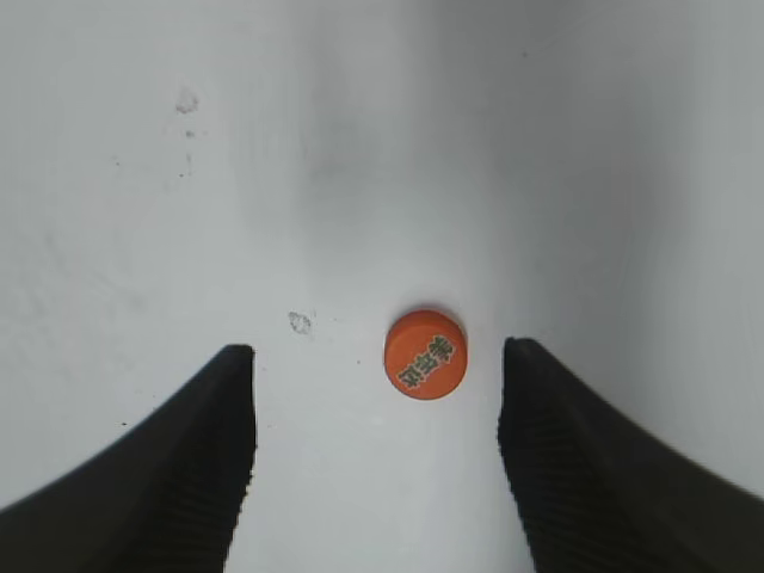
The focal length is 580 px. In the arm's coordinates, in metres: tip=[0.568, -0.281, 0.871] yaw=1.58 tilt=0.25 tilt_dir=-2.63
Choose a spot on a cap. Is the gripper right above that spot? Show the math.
Cap: pixel (424, 355)
Spot straight below the gripper: (404, 286)
Gap right in the picture ~ 0.008 m
Gap up in the picture ~ -0.021 m
Picture right, in the arm's axes = (cos(yaw), sin(yaw)) = (cos(1.58), sin(1.58)) = (-0.009, 1.000)
Picture up, in the arm's axes = (-sin(yaw), cos(yaw)) = (-1.000, -0.009)
Move = gap right * picture right + gap up * picture up = 0.008 * (-0.009, 1.000) + (-0.021) * (-1.000, -0.009) = (0.021, 0.008) m
New position = tip + move = (0.568, -0.281) + (0.021, 0.008) = (0.589, -0.273) m
Distance to move = sqrt(0.021**2 + 0.008**2) = 0.022 m
Lined up (within 0.02 m)? 0.022 >= 0.02, so no
